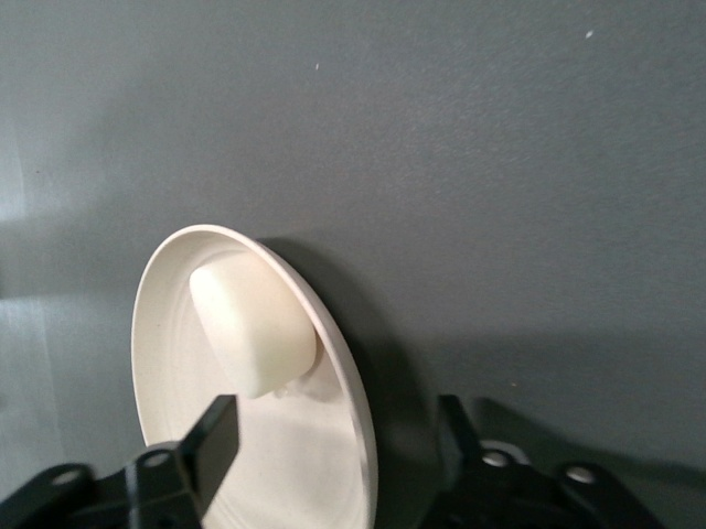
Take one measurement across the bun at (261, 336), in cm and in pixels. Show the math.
Actual size ≈ 6.4 cm
Edge pixels: (221, 255), (285, 384)
Size in the image = √((285 - 221)² + (384 - 255)²) = 144 px
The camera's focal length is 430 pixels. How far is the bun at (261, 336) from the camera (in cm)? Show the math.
Depth = focal length · actual size / size in the image = 430 · 6.4 / 144 = 19.1 cm
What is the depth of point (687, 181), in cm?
11.1
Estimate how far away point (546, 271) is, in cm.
13.6
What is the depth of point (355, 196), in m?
0.18
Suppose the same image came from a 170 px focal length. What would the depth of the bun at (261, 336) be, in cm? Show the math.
Depth = focal length · actual size / size in the image = 170 · 6.4 / 144 = 7.6 cm
